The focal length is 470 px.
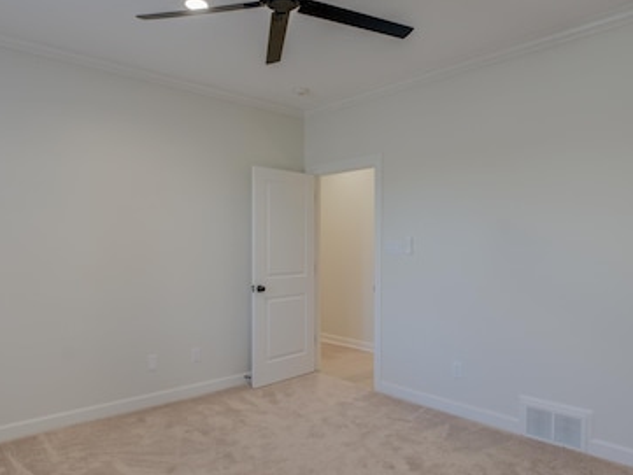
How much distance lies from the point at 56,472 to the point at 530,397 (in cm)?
304

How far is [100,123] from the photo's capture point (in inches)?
139

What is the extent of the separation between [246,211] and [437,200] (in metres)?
1.75

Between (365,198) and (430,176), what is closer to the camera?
(430,176)

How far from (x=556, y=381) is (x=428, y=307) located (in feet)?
3.41

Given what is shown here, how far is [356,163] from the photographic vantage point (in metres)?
4.39

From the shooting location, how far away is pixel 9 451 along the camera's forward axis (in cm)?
290

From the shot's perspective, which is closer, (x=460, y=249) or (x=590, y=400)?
(x=590, y=400)

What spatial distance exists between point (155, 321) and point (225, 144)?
169 cm

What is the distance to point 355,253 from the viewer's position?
605 cm

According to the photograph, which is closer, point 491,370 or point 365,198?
point 491,370

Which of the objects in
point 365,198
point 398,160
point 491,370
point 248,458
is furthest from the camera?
point 365,198

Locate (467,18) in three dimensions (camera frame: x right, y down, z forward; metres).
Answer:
(0.91, -1.33, 2.91)

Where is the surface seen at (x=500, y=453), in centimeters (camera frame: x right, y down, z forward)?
(116, 137, 298)

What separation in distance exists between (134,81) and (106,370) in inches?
89.6

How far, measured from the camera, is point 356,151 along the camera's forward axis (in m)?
4.40

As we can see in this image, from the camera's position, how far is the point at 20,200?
3146 mm

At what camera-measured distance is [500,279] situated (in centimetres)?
340

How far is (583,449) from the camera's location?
2.99 m

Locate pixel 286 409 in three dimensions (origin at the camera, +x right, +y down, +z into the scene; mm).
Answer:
(-246, 1376, 3709)

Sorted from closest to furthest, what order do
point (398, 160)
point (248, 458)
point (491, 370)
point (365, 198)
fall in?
point (248, 458) < point (491, 370) < point (398, 160) < point (365, 198)

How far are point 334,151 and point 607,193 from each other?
7.86 ft

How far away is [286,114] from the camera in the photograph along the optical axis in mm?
4775
